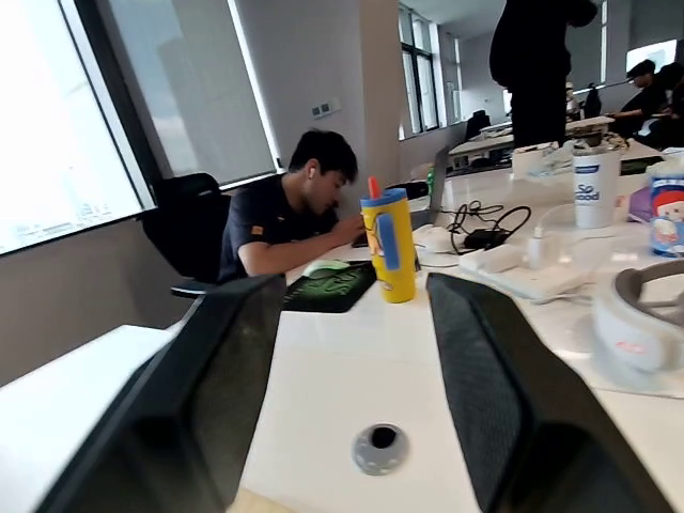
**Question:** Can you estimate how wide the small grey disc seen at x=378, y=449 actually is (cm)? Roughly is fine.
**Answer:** 6 centimetres

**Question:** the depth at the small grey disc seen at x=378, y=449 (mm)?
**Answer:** 331 millimetres

